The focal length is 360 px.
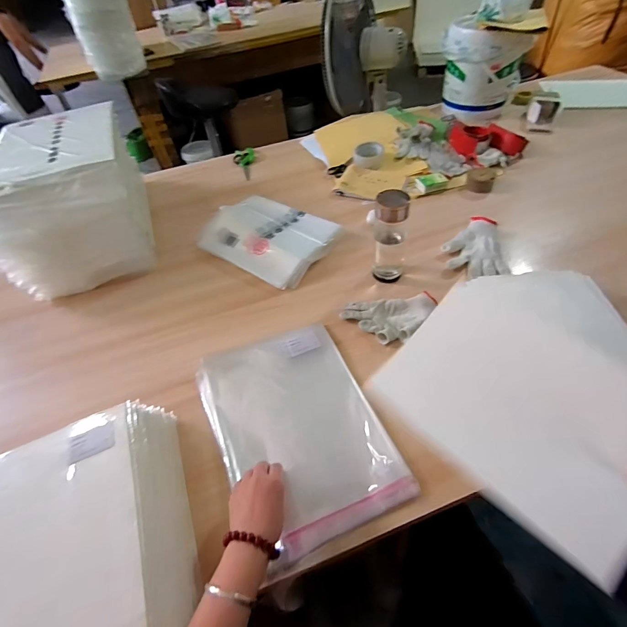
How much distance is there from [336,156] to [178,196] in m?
0.498

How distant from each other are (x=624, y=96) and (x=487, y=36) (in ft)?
2.066

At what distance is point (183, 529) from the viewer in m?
0.478

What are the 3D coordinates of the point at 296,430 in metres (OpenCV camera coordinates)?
(-0.027, 0.188, 0.574)

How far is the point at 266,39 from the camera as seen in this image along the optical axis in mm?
1968

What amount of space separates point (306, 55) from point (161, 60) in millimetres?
912

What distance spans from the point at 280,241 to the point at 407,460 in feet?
1.798

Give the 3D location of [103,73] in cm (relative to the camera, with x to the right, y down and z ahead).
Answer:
(-118.0, -134.6, 199.3)

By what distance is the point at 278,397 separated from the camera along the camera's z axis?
605 millimetres

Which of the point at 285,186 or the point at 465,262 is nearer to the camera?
the point at 465,262

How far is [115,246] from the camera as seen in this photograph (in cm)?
82.5

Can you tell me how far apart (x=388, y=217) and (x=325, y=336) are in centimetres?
25.1

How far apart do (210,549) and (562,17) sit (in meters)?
2.414

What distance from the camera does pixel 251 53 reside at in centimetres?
206.5

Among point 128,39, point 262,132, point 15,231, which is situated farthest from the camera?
point 262,132

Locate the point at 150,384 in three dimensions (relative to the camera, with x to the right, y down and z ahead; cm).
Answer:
(-29.5, 12.8, 64.3)

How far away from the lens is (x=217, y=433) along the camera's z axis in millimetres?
580

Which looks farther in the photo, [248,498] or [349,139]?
[349,139]

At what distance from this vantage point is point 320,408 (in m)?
0.587

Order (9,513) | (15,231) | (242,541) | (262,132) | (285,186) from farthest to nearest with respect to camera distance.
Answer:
(262,132), (285,186), (15,231), (9,513), (242,541)

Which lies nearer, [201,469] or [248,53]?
[201,469]

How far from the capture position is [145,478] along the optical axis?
0.471 meters

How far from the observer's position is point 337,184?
1.023 metres
